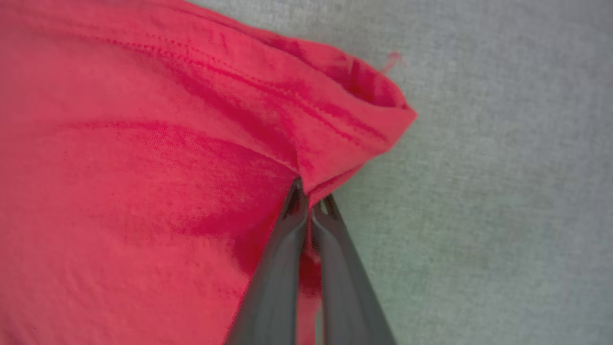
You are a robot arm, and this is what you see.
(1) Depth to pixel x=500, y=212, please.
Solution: 0.107 m
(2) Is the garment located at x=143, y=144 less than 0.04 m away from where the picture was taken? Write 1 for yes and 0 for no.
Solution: 0
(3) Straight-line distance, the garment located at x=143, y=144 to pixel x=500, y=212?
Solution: 0.166 m
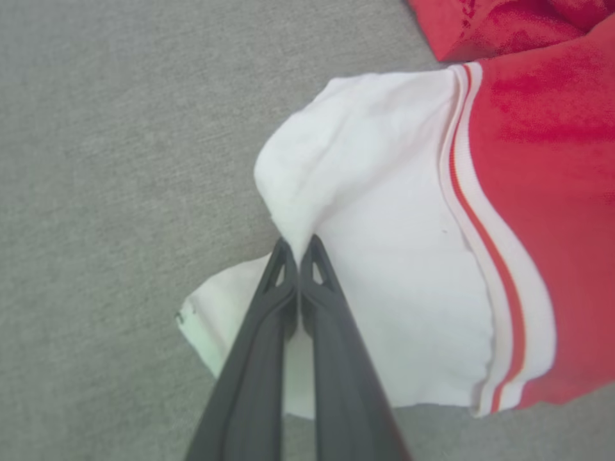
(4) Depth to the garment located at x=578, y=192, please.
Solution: 0.128 m
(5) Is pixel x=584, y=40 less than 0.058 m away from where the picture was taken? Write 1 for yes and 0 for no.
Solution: 0
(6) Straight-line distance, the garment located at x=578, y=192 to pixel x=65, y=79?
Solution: 0.258 m
